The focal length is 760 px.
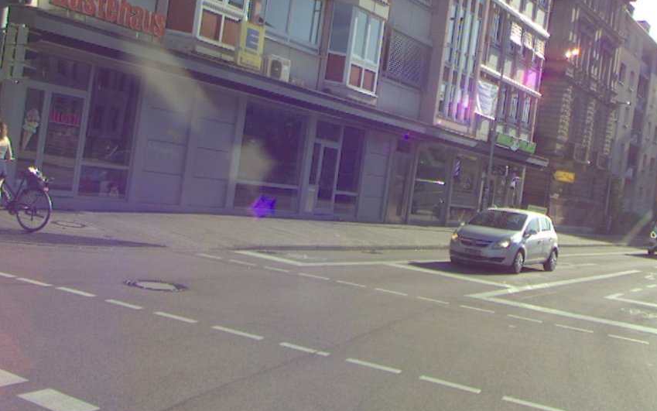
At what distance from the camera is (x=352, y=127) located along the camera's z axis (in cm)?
2552

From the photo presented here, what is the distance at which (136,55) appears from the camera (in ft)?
53.3

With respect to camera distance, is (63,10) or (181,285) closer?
(181,285)

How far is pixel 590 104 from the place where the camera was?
46893 mm

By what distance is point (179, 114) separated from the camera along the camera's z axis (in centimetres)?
1907

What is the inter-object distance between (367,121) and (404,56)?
14.3ft

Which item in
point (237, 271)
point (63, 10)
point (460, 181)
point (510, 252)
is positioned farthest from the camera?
point (460, 181)

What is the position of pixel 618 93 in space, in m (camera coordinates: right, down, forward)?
(22.16, -8.26, 57.69)

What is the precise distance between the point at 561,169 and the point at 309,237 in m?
28.6

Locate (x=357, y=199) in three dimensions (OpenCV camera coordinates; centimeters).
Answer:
(101, -23, 2641)

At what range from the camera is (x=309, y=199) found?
2397 cm

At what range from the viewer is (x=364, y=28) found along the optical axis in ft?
88.2

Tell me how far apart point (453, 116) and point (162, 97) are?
14.8 meters

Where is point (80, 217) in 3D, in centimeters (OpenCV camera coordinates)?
(-506, 24, 1571)

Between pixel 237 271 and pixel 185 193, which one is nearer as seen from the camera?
pixel 237 271

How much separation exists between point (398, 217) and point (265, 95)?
1016 centimetres

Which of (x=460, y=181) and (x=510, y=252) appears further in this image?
(x=460, y=181)

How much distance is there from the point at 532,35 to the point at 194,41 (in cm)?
2311

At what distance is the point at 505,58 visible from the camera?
101 feet

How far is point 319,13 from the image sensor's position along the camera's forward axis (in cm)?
2364

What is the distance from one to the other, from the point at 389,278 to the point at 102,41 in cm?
739

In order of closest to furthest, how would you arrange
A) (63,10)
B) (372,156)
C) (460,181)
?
(63,10)
(372,156)
(460,181)

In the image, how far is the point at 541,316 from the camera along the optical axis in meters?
11.4
